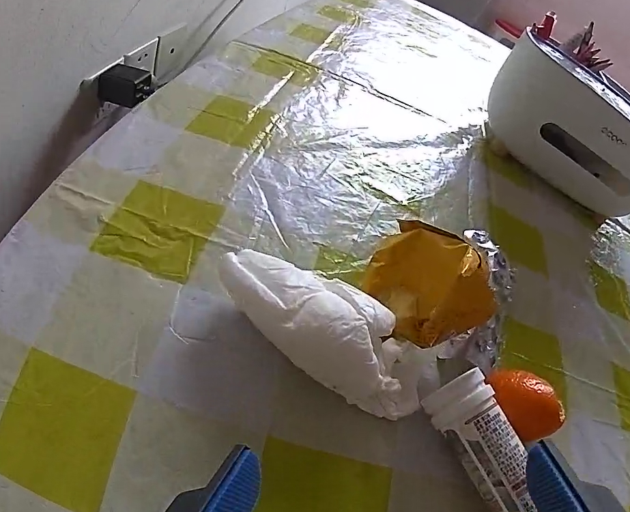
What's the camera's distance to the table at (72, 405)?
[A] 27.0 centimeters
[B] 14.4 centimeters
[B] 14.4 centimeters
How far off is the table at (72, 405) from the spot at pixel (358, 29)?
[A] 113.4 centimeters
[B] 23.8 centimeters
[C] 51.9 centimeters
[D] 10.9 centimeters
[C] 51.9 centimeters
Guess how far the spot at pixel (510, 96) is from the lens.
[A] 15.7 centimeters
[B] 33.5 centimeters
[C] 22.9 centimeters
[B] 33.5 centimeters
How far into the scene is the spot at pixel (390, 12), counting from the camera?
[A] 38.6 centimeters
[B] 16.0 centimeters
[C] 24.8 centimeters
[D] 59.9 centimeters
[D] 59.9 centimeters
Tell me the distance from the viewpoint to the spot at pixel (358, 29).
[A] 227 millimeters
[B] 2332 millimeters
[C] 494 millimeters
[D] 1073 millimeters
[C] 494 millimeters
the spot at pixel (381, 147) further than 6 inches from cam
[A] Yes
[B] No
[A] Yes
